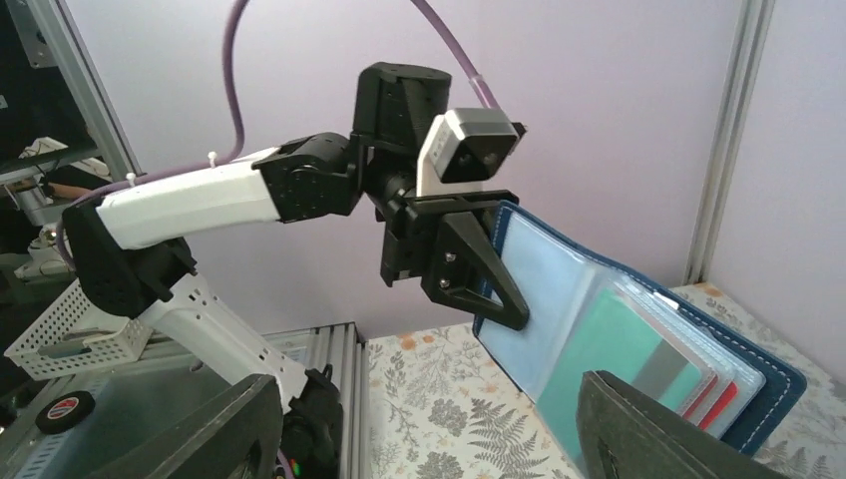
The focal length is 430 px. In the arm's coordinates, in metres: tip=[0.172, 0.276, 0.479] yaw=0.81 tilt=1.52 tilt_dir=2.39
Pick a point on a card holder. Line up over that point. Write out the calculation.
Card holder: pixel (782, 384)
Where the gripper would land: below the image
Gap right in the image ≈ 0.118 m
Gap up in the image ≈ 0.043 m
Image right, in the arm's axes = (cos(yaw), sin(yaw)) = (cos(0.81), sin(0.81)) = (0.689, 0.724)
Image up, in the arm's axes = (-sin(yaw), cos(yaw)) = (-0.724, 0.689)
Move = gap right * image right + gap up * image up = 0.118 * (0.689, 0.724) + 0.043 * (-0.724, 0.689) = (0.050, 0.115) m
New position = tip + move = (0.172, 0.276) + (0.050, 0.115) = (0.222, 0.391) m
Distance to move = sqrt(0.050^2 + 0.115^2) = 0.125 m
Lined up before moving (within 0.02 m)? 0.125 >= 0.02, so no
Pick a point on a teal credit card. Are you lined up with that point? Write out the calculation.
Teal credit card: pixel (615, 344)
Where the gripper would land: below the image
Gap right in the image ≈ 0.078 m
Gap up in the image ≈ 0.087 m
Image right, in the arm's axes = (cos(yaw), sin(yaw)) = (cos(0.81), sin(0.81)) = (0.689, 0.724)
Image up, in the arm's axes = (-sin(yaw), cos(yaw)) = (-0.724, 0.689)
Move = gap right * image right + gap up * image up = 0.078 * (0.689, 0.724) + 0.087 * (-0.724, 0.689) = (-0.009, 0.116) m
New position = tip + move = (0.172, 0.276) + (-0.009, 0.116) = (0.163, 0.392) m
Distance to move = sqrt((-0.009)^2 + 0.116^2) = 0.116 m
Lined up (within 0.02 m)? 0.116 >= 0.02, so no
